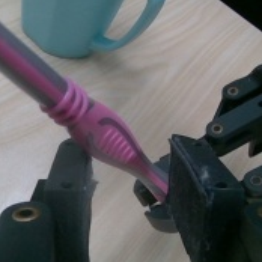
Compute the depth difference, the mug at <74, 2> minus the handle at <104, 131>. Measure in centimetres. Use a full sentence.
Compared with the handle at <104, 131>, the mug at <74, 2> is farther from the lens by 14.6 cm.
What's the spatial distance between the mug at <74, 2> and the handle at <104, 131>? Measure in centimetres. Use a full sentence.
The distance separating the mug at <74, 2> and the handle at <104, 131> is roughly 17.6 cm.
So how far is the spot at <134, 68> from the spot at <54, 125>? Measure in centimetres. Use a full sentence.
Measured point to point, the spot at <134, 68> and the spot at <54, 125> are 10.7 cm apart.
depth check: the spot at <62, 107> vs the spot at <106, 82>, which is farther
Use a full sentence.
Comparing the spot at <106, 82> and the spot at <62, 107>, the more distant object is the spot at <106, 82>.
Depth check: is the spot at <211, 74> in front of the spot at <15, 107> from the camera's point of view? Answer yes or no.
no
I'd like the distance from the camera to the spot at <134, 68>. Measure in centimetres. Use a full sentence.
Relative to the camera, the spot at <134, 68> sits at a depth of 30.4 cm.
